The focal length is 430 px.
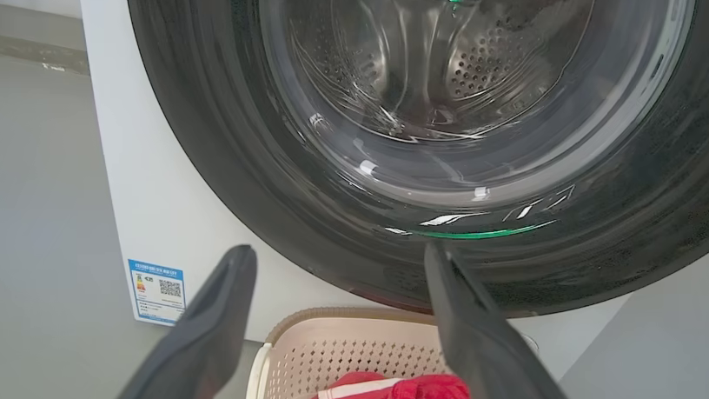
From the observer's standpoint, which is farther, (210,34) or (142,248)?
(142,248)

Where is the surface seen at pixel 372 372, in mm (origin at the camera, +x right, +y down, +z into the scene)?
(21, 200, 498)

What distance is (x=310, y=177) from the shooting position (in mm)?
367

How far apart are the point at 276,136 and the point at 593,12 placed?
10.39 inches

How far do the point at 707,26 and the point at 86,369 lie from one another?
2.181 ft

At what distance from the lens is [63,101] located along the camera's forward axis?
0.85 m

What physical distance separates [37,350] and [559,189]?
23.37 inches

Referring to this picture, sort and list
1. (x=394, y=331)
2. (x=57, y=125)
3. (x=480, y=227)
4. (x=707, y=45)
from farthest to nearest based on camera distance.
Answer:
(x=57, y=125) > (x=394, y=331) > (x=480, y=227) > (x=707, y=45)

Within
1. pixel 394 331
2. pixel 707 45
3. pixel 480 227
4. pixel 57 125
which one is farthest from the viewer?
pixel 57 125

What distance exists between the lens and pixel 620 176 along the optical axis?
1.068 ft

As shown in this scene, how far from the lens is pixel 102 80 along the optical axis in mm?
347

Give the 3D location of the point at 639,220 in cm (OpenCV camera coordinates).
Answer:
(21.7, 1.6, 31.9)

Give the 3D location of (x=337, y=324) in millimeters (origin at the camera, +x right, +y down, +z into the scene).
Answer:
(-18, 138, 473)

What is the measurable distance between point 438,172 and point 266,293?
0.24 metres

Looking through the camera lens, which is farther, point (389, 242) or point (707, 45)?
point (389, 242)

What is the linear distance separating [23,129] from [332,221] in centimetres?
71.7

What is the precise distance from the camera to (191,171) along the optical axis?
15.46 inches

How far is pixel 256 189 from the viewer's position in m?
0.36

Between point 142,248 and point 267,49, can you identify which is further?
point 142,248

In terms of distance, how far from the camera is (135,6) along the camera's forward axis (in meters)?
0.28

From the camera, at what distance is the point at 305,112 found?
368 mm

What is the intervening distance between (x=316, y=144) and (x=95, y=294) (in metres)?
0.41

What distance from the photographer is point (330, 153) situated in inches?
14.93
